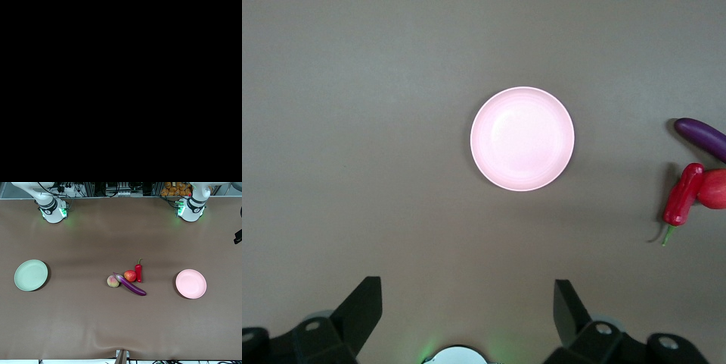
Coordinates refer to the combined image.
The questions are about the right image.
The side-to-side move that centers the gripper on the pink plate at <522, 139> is 0.080m right.
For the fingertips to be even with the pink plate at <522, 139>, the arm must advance 0.427m.
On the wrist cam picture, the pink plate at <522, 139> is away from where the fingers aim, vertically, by 0.116m up.
